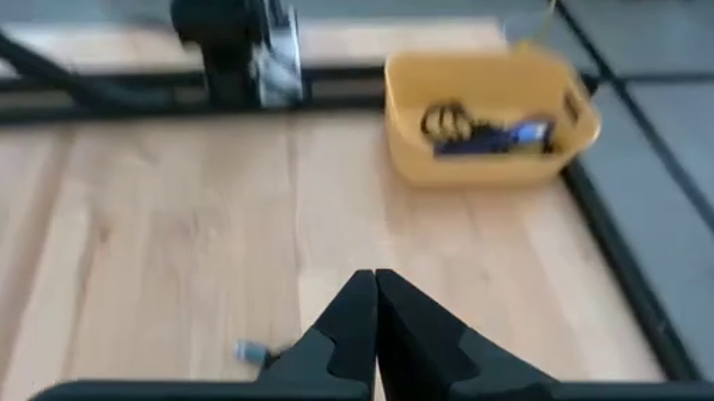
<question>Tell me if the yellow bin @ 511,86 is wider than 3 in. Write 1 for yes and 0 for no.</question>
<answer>1</answer>
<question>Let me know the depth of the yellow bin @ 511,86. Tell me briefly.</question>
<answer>The yellow bin @ 511,86 appears at a camera distance of 506 mm.</answer>
